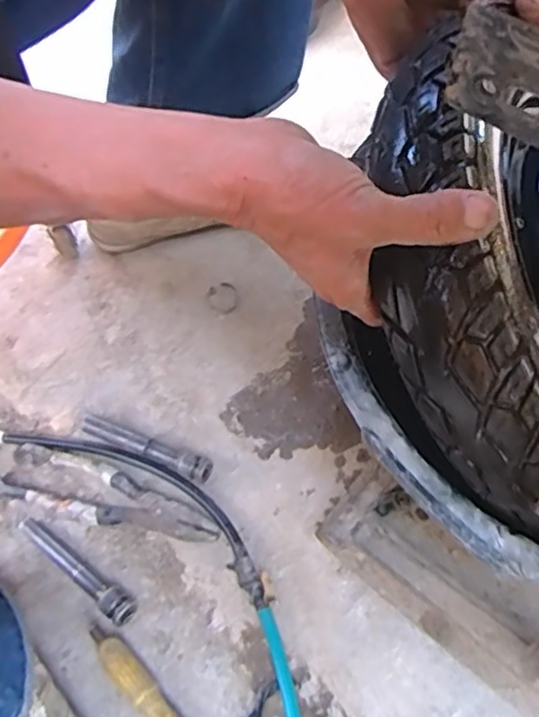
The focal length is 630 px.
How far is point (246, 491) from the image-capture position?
0.557 m

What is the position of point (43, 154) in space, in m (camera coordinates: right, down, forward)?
(-0.103, -0.093, 0.294)

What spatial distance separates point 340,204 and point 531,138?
0.089m

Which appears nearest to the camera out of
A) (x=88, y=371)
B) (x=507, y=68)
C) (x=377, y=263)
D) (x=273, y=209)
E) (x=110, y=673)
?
(x=507, y=68)

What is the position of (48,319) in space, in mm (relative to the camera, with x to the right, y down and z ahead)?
(-235, -41, 685)

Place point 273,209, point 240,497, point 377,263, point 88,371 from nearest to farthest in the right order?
point 273,209 < point 377,263 < point 240,497 < point 88,371

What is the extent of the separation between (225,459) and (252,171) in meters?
0.329

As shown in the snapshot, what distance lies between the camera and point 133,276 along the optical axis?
70.1cm

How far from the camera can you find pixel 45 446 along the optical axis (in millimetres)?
593

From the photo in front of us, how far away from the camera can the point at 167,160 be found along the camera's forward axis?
0.303 meters

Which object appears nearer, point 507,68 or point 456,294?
point 507,68

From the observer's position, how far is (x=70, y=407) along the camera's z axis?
623mm

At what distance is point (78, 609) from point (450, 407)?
367mm

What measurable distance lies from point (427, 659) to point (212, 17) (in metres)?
0.550

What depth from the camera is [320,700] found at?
1.557 ft

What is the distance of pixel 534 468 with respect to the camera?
0.325 metres

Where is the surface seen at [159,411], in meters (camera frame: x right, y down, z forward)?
(-0.106, 0.051, 0.612)

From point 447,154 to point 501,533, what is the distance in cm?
21.5

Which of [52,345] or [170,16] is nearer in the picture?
[170,16]

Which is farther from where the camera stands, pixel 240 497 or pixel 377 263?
pixel 240 497

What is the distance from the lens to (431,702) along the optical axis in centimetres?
46.0

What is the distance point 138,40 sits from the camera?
1.805 feet

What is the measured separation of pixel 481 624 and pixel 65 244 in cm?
56.5
